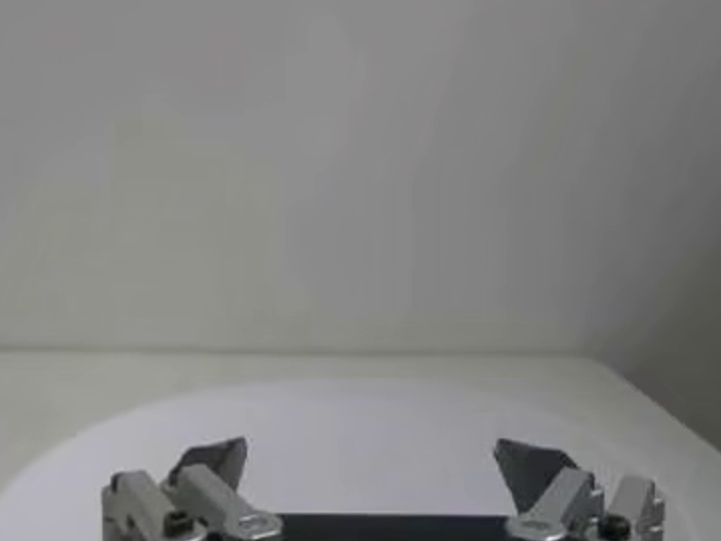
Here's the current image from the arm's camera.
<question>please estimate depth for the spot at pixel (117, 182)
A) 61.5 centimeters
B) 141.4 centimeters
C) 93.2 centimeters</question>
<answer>A) 61.5 centimeters</answer>
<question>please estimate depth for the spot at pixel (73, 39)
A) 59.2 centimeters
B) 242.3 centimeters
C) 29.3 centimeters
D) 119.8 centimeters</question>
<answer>A) 59.2 centimeters</answer>
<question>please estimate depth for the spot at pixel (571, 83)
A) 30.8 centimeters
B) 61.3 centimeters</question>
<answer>B) 61.3 centimeters</answer>
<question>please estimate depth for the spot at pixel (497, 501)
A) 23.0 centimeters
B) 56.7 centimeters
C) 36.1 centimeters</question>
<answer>C) 36.1 centimeters</answer>
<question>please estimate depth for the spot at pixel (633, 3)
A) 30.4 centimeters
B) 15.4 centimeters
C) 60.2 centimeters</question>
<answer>C) 60.2 centimeters</answer>
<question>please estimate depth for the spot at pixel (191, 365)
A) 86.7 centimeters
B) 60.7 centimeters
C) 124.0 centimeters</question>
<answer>B) 60.7 centimeters</answer>
